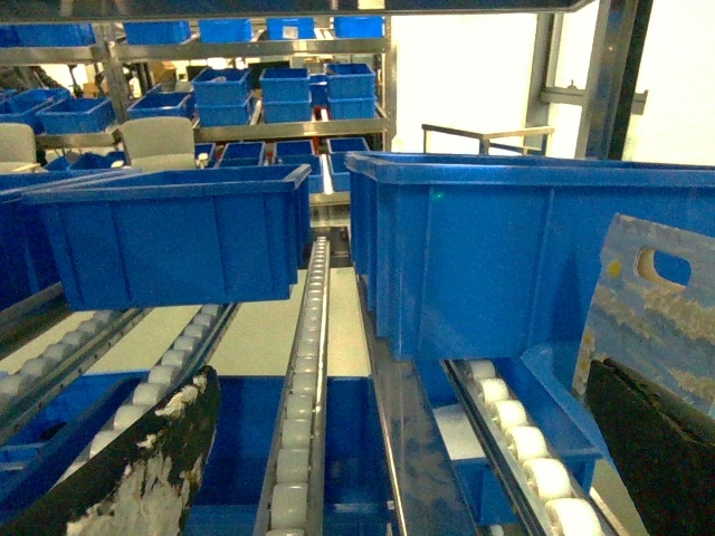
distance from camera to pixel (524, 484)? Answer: Roughly 29.4 cm
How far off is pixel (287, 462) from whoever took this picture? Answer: Roughly 32.4 cm
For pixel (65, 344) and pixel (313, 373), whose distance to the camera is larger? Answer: Pixel (65, 344)
